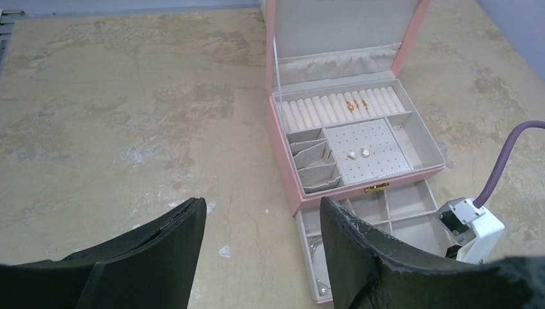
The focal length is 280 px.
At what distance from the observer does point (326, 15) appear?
0.37 m

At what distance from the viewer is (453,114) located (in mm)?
556

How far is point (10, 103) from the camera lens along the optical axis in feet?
1.50

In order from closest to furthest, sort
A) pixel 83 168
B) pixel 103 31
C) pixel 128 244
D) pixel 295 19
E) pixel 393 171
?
pixel 128 244 → pixel 295 19 → pixel 393 171 → pixel 83 168 → pixel 103 31

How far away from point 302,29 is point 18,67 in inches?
20.27

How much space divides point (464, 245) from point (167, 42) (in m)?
0.59

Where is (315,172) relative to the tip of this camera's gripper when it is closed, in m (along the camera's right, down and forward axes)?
(0.062, -0.003, 0.240)

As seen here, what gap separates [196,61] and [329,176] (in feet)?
1.15

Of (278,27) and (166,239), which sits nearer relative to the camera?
(166,239)

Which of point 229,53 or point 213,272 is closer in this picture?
point 213,272

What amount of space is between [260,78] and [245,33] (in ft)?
0.43

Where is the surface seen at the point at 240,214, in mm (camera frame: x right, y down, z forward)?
(-55, 86, 418)

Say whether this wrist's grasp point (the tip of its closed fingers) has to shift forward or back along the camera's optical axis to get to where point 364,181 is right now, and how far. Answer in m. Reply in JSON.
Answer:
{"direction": "forward", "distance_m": 0.226}

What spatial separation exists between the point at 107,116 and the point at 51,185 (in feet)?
0.45

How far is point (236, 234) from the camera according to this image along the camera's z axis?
0.40 metres

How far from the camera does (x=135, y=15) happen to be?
586 millimetres

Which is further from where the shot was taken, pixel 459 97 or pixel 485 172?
pixel 459 97

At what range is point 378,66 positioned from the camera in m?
0.46

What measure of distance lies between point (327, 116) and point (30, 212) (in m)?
0.45

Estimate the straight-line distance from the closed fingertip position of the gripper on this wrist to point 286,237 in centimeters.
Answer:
27.9

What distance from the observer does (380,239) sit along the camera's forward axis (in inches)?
3.47

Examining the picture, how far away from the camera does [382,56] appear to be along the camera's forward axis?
44.6 centimetres

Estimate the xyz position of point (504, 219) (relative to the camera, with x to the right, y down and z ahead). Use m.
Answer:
(0.385, 0.106, 0.462)

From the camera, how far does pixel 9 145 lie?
1.401 ft

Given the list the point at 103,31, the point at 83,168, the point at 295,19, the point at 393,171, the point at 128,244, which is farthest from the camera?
the point at 103,31

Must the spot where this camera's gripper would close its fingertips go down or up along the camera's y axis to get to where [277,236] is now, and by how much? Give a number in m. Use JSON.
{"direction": "down", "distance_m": 0.092}

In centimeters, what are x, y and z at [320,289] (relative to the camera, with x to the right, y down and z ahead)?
(6.0, 18.1, 37.7)
